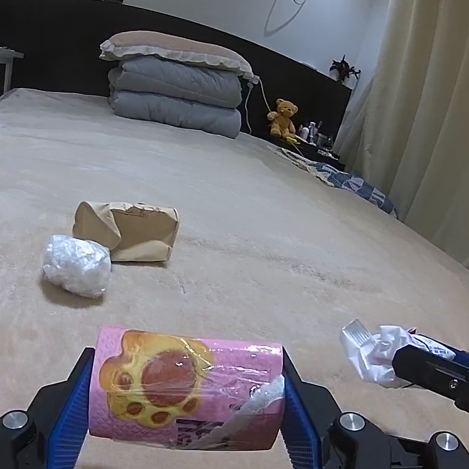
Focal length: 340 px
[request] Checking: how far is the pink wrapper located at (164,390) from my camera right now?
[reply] 0.098 metres.
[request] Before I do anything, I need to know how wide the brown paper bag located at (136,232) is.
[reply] 0.055 metres.
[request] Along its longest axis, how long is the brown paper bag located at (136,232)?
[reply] 0.098 metres.
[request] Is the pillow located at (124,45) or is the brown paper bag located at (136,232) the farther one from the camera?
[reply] The pillow.
